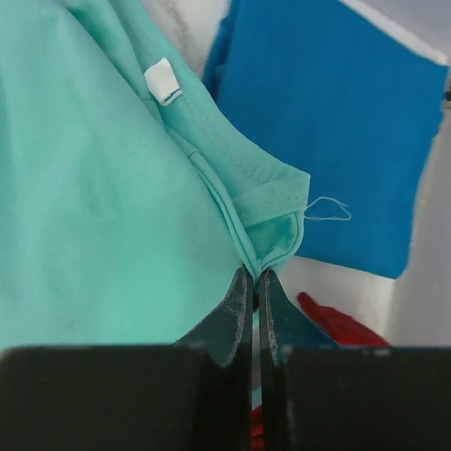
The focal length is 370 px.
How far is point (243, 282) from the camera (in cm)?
12.6
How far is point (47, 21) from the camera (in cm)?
19.5
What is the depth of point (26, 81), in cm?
19.7
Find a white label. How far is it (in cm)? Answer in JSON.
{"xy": [163, 86], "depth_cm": 20.8}
